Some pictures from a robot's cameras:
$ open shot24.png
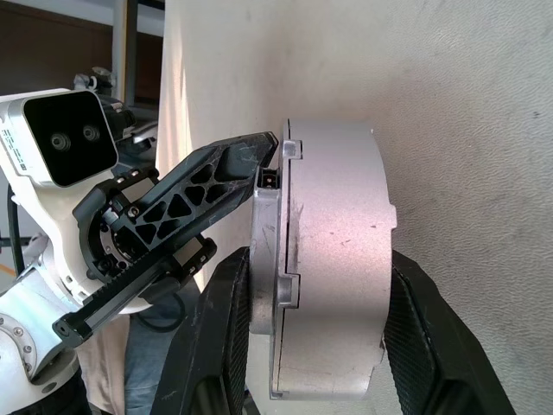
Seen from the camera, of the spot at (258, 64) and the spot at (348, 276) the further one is the spot at (258, 64).
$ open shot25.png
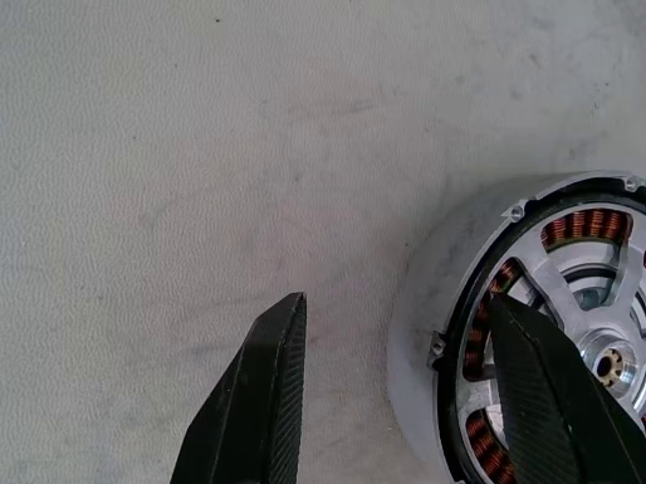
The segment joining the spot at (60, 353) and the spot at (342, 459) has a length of 70 millimeters.
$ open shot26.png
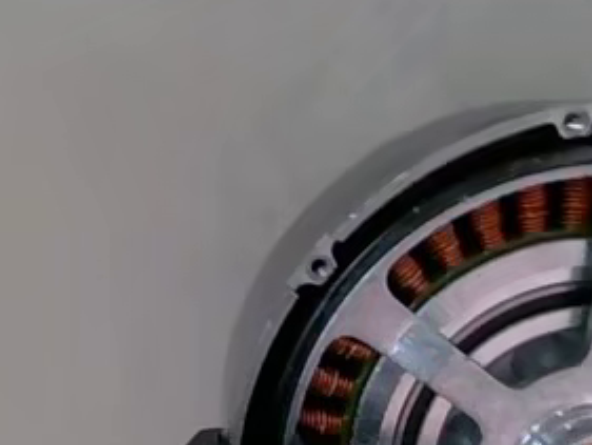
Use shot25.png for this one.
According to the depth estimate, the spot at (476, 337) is 103 millimeters from the camera.
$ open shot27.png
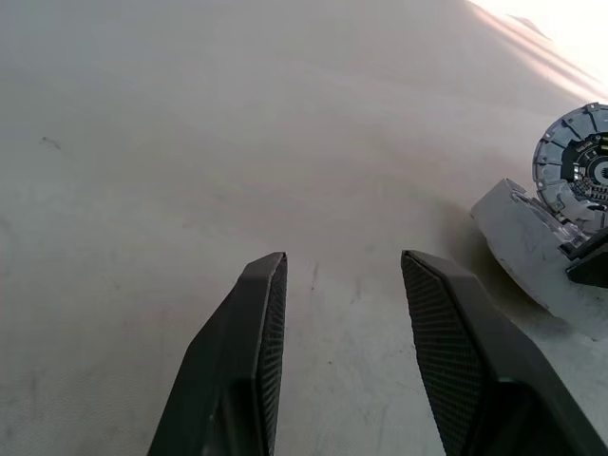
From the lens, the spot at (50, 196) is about 159 millimeters away.
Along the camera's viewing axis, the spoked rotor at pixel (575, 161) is 204 millimeters out.
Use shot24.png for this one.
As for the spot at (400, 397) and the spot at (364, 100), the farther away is the spot at (364, 100).
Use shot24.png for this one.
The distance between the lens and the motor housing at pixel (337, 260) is 75 millimeters.
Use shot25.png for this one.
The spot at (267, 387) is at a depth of 71 millimeters.
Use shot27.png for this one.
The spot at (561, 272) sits 178 millimeters from the camera.
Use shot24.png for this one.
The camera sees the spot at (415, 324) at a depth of 69 millimeters.
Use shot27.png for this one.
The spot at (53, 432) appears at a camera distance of 110 millimeters.
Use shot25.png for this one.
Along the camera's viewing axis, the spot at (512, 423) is 85 millimeters out.
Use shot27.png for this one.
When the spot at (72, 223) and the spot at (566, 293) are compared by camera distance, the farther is the spot at (566, 293).
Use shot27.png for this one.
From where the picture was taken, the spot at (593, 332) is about 179 millimeters away.
